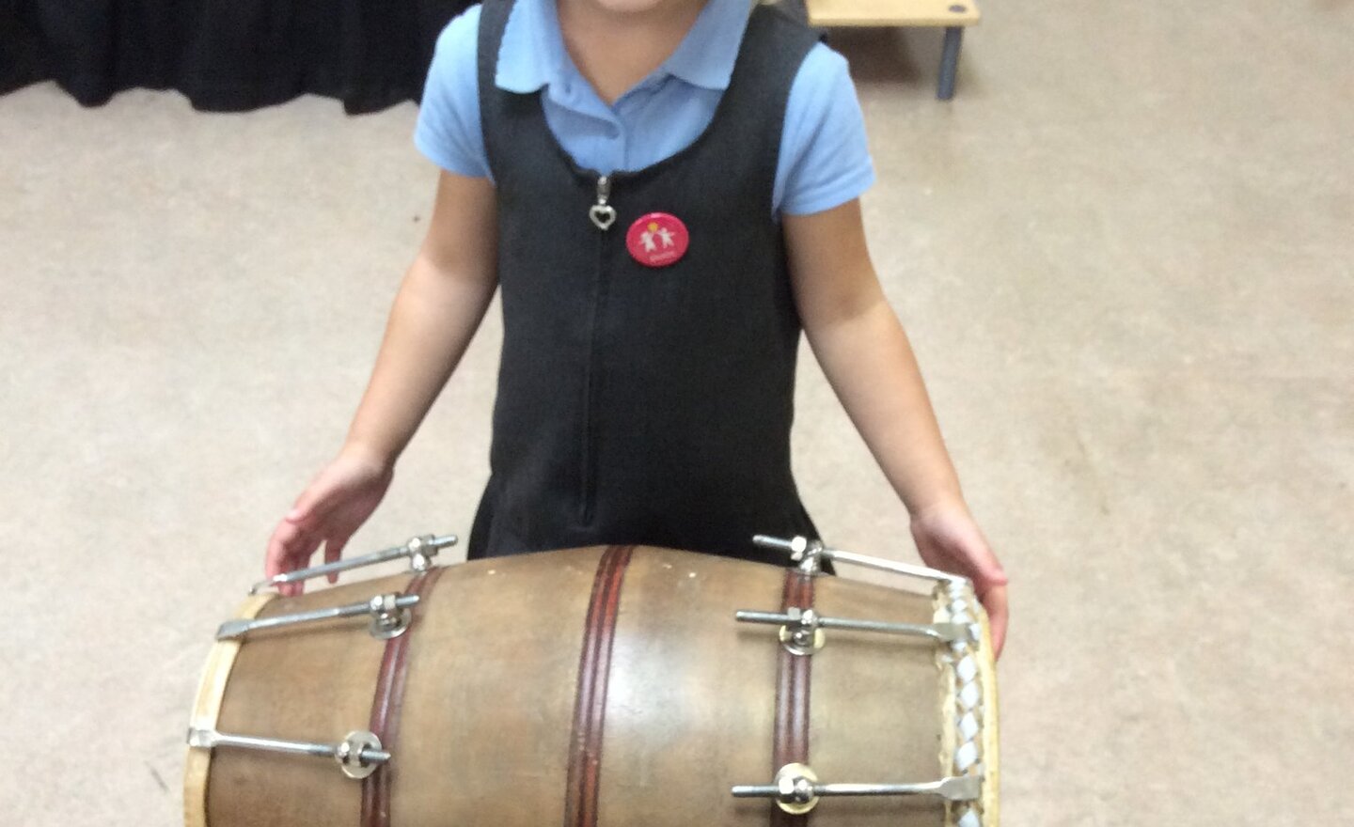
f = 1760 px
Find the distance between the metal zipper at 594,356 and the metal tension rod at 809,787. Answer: Best guess: 11.6 inches.
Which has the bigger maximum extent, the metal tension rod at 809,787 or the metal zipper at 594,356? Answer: The metal zipper is bigger in reality.
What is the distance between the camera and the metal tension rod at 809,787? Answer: 38.1 inches or so.
